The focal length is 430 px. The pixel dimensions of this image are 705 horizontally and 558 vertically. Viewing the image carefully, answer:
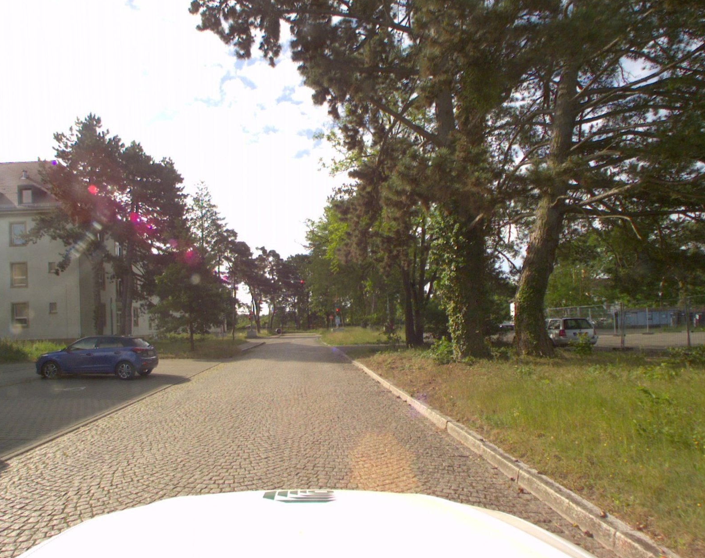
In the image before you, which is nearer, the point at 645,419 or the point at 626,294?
the point at 645,419

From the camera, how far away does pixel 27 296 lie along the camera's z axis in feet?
110

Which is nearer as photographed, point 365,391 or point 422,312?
point 365,391

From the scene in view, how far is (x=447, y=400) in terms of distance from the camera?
25.2 ft

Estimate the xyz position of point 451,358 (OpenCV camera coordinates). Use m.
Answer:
(2.61, 2.15, 12.15)

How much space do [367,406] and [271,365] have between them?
994cm

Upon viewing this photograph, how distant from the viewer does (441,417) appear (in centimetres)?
693

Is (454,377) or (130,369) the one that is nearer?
(454,377)

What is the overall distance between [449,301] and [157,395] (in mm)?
8195

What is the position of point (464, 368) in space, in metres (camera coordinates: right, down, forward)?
(2.73, 2.25, 11.21)

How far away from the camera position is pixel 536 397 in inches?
255

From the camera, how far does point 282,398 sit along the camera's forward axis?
8.90 meters

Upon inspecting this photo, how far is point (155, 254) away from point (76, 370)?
2759cm

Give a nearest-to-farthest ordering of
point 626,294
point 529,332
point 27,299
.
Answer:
1. point 529,332
2. point 626,294
3. point 27,299

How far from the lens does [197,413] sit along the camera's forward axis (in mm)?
7393

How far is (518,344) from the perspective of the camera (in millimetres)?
13157

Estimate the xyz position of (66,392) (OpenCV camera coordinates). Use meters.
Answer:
(-7.78, 3.01, 10.61)

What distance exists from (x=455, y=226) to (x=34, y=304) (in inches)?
1449

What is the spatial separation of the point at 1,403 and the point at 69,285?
30048 mm

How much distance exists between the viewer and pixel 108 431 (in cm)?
629

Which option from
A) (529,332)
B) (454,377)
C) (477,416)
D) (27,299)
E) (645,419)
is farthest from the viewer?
(27,299)

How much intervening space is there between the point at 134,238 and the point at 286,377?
26651 mm

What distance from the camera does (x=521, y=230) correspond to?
18.9 m
